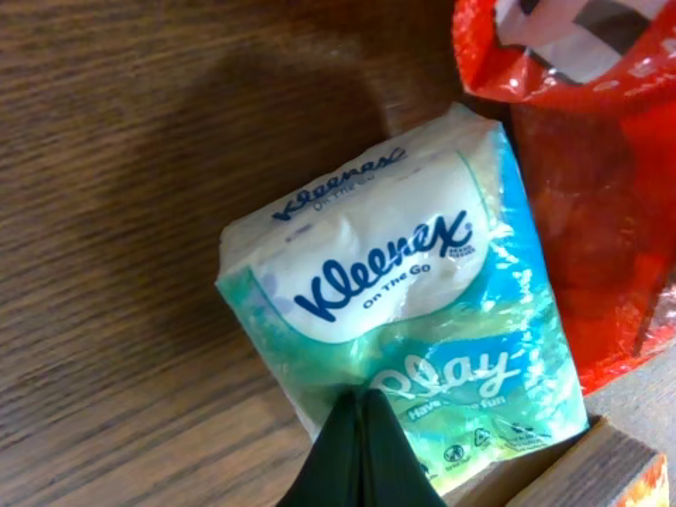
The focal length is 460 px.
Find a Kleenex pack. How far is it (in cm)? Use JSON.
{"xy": [383, 286], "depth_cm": 7.5}
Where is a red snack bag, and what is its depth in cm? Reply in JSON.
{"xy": [642, 231], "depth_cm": 9.6}
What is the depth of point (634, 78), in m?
0.063
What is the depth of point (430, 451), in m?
0.095
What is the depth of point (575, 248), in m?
0.110
